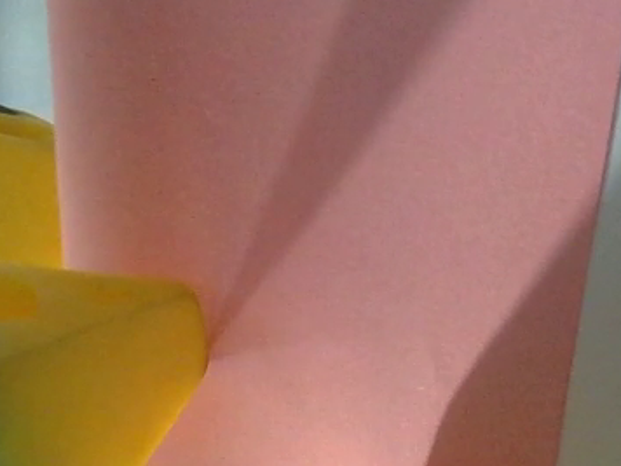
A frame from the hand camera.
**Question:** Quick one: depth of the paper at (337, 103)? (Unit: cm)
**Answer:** roughly 9.0 cm

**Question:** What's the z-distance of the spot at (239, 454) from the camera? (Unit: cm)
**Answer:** roughly 11.8 cm

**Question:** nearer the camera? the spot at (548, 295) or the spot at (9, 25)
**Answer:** the spot at (548, 295)

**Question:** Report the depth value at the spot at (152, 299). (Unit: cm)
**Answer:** roughly 9.3 cm

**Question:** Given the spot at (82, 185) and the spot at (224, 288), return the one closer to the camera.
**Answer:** the spot at (224, 288)

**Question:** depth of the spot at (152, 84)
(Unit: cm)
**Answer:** roughly 11.6 cm

